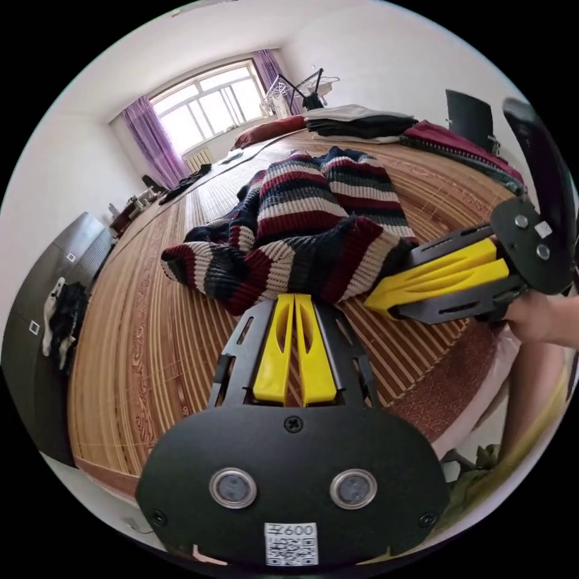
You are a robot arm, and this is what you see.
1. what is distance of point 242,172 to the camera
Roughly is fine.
27 in
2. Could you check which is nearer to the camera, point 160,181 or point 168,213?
point 168,213
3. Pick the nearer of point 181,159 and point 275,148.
point 275,148
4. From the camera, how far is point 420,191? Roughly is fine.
10 in
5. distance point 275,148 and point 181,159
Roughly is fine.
180 in
